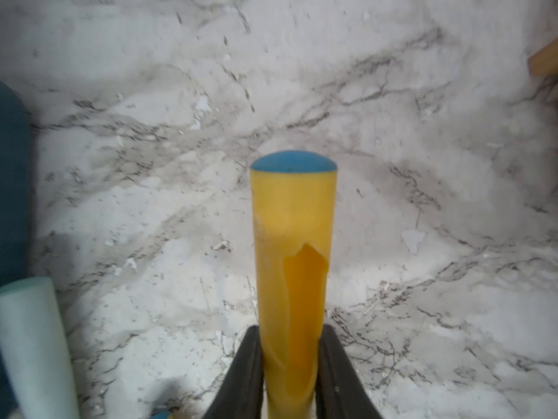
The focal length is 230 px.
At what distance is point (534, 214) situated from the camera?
15.2 cm

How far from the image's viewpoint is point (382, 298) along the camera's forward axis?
0.499ft

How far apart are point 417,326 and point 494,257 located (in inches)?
2.61

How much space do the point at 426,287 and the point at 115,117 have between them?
0.779ft

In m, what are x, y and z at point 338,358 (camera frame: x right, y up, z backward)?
(0.019, -0.044, -0.074)

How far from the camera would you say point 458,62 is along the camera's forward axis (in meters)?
0.161

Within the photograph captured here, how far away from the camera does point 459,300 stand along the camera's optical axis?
0.150 m

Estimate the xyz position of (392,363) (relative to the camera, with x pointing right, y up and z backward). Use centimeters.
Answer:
(7.3, -9.2, -14.9)

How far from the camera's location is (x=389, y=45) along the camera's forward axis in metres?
0.163

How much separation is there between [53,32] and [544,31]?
1.150 feet

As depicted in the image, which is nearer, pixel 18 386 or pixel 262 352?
pixel 262 352

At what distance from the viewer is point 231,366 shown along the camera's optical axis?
0.073 metres

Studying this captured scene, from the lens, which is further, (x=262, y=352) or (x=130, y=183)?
(x=130, y=183)

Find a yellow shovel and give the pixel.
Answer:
[293, 218]

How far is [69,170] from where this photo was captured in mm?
164

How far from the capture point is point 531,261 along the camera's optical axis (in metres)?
0.150

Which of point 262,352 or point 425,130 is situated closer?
point 262,352

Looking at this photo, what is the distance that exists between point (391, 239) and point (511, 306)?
86 mm
